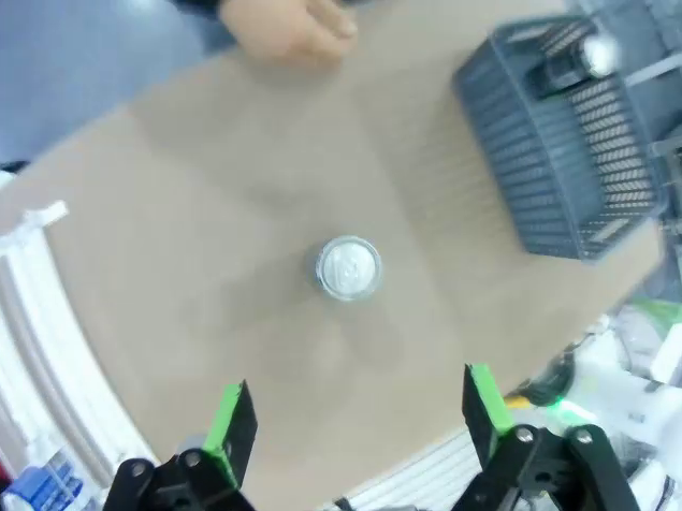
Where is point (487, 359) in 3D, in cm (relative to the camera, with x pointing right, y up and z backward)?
(20.4, -14.3, -50.2)

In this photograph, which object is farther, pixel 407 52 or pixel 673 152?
pixel 673 152

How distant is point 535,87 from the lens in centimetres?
51.0

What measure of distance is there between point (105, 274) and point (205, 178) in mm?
167

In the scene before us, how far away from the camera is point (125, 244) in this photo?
1.347 ft

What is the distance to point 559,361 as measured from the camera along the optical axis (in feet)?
2.189

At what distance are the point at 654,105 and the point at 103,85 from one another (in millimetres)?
2976

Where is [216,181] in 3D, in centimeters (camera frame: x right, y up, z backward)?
(-14.5, 8.7, -43.2)

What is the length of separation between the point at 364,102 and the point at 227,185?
0.198 metres

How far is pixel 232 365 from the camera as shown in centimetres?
43.5

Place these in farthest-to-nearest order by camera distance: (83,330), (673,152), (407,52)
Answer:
1. (673,152)
2. (407,52)
3. (83,330)

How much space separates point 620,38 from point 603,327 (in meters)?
2.123

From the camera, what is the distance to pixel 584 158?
532 millimetres

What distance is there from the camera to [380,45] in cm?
46.7

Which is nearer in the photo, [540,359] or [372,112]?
[372,112]

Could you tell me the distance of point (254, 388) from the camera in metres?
0.440

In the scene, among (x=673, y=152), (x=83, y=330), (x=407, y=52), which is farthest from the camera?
(x=673, y=152)

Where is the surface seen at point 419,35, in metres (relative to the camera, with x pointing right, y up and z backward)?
(0.107, 0.308, -0.477)

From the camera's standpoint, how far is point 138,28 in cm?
114.9

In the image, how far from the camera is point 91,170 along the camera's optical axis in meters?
0.401

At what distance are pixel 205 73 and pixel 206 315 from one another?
0.295 m

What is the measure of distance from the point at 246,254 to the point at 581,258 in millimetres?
398
